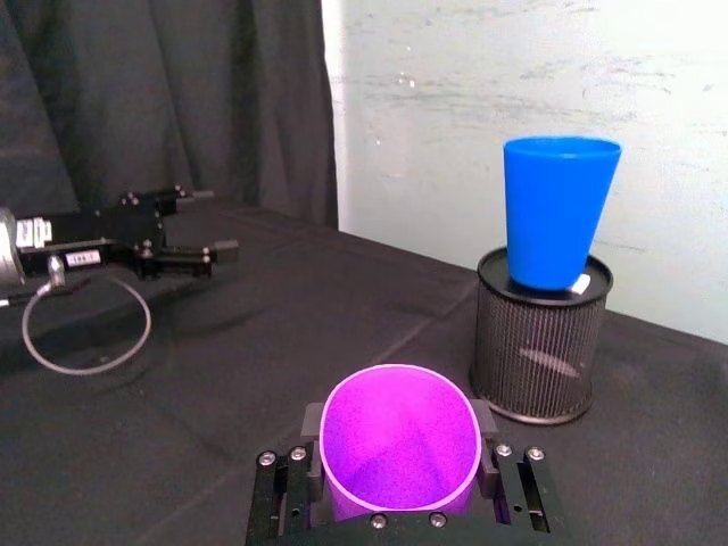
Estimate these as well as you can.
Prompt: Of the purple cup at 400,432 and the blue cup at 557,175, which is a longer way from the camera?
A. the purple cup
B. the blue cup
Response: B. the blue cup

